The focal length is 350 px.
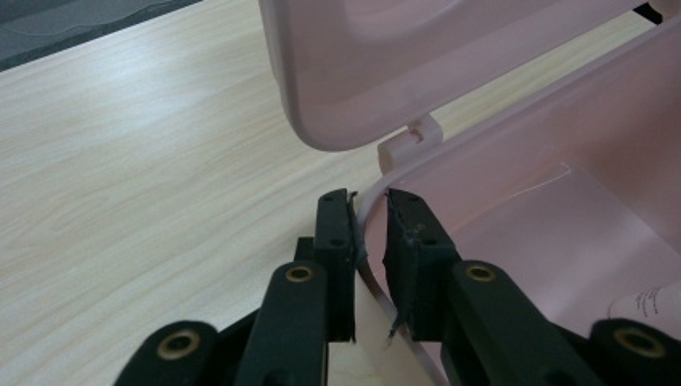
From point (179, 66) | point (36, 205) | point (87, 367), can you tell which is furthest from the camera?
point (179, 66)

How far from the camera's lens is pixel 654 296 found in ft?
0.670

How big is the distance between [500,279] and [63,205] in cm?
26.6

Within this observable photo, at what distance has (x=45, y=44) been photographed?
107.0cm

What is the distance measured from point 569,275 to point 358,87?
203 millimetres

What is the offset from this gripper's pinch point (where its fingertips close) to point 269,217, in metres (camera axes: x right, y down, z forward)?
(-0.056, 0.009, 0.116)

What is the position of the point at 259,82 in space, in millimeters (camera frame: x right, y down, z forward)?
(-66, -90, 284)

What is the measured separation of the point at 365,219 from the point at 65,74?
31.1 cm

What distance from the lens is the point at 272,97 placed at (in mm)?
277

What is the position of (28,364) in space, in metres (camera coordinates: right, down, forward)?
(-0.165, 0.090, 0.184)

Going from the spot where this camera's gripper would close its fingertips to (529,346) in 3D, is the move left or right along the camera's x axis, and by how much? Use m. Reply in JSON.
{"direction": "right", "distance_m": 0.019}

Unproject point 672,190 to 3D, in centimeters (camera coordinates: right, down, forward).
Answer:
(20.4, -0.2, 21.3)

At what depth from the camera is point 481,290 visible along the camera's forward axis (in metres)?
0.065

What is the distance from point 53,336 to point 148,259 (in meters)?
0.060

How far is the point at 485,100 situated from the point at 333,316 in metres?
0.260

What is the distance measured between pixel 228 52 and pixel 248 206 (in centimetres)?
15.0

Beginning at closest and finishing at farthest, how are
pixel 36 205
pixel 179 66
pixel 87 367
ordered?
pixel 87 367
pixel 36 205
pixel 179 66

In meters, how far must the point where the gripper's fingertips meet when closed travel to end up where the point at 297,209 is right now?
0.125

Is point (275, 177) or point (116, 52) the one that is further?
point (116, 52)

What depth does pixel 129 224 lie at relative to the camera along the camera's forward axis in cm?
22.3

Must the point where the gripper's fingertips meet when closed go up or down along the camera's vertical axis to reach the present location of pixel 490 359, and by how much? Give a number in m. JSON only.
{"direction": "down", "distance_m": 0.018}

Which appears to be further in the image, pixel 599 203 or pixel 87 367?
pixel 599 203

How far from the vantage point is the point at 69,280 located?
0.205 metres

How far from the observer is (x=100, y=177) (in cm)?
23.7

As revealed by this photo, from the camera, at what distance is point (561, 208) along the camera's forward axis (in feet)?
0.765

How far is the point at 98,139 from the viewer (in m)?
0.252

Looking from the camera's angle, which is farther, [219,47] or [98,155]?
[219,47]
